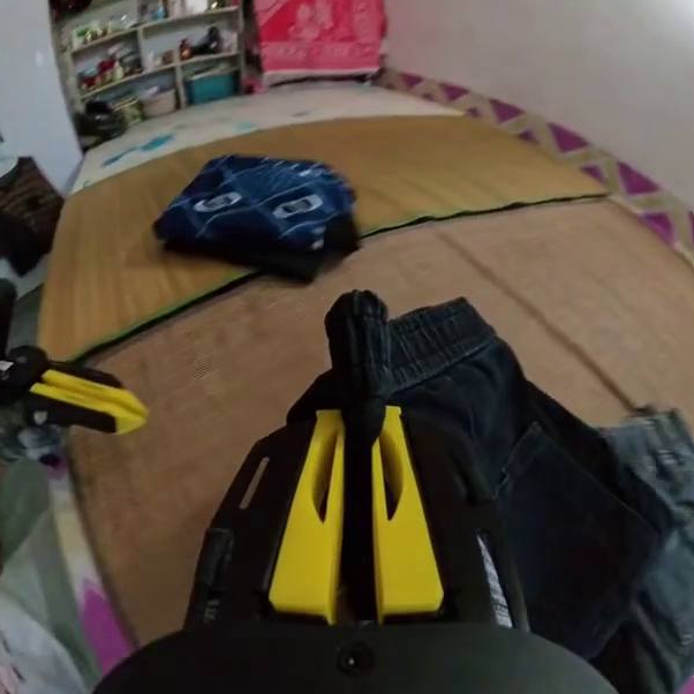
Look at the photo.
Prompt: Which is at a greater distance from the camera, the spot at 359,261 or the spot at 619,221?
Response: The spot at 619,221.

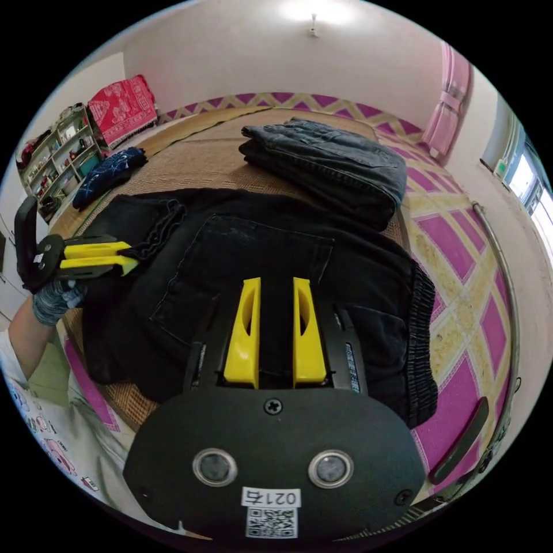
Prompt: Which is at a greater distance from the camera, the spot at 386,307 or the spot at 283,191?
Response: The spot at 283,191.

